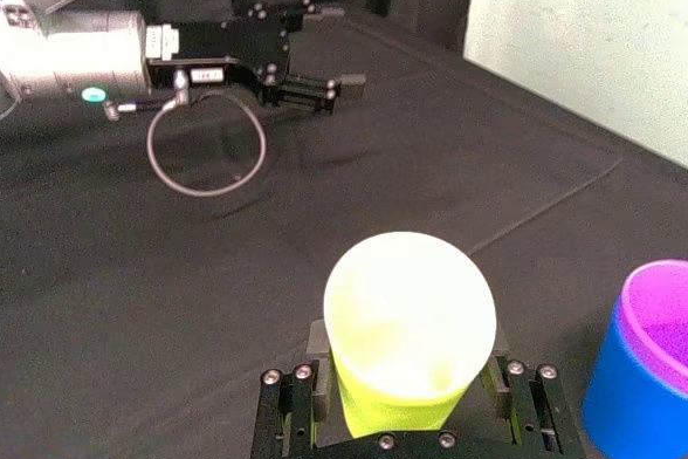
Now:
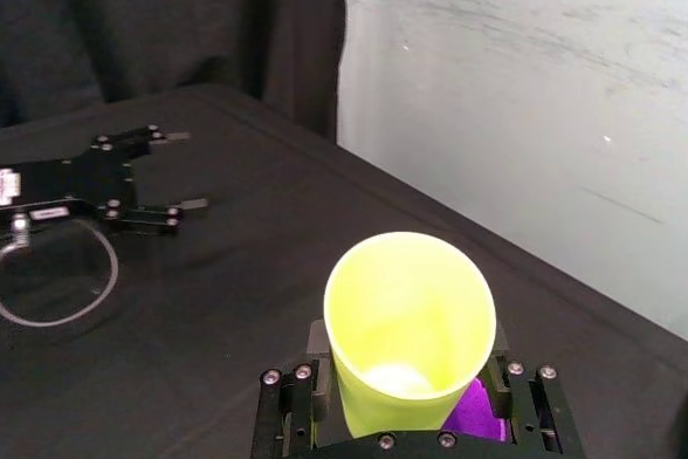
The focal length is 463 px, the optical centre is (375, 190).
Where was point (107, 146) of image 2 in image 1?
[262, 14]
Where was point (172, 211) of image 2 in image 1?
[331, 83]
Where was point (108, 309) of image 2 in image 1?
[249, 195]
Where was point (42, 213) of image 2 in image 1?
[200, 75]
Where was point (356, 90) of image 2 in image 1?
[482, 21]
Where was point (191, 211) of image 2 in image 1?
[348, 88]
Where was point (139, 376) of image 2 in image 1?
[285, 259]
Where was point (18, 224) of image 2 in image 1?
[178, 82]
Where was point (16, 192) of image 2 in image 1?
[177, 49]
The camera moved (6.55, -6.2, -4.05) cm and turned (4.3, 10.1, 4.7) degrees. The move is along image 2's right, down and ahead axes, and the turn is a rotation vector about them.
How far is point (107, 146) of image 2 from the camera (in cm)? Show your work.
In image 1: (262, 14)
Lens distortion: small
Corrected for the turn = (262, 14) rotated by (-4.3, -10.1, -4.7) degrees = (161, 57)
Parallax in y = 57 - 146 = -89 px
Pixels from centre = 57 - 190 = -133 px
Depth = (focal length × move down - pixels from centre × move ahead) / parallax = (463 × (-6.2) - (-133) × (-4.05)) / (-89) = (-2870.6 - 538.65) / (-89) = -3409.25 / (-89) = 38.3 cm
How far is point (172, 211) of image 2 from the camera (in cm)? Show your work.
In image 1: (331, 83)
Lens distortion: small
Corrected for the turn = (331, 83) rotated by (-4.3, -10.1, -4.7) degrees = (240, 123)
Parallax in y = 123 - 211 = -88 px
Pixels from centre = 123 - 190 = -67 px
Depth = (focal length × move down - pixels from centre × move ahead) / parallax = (463 × (-6.2) - (-67) × (-4.05)) / (-88) = (-2870.6 - 271.35) / (-88) = -3141.95 / (-88) = 35.7 cm
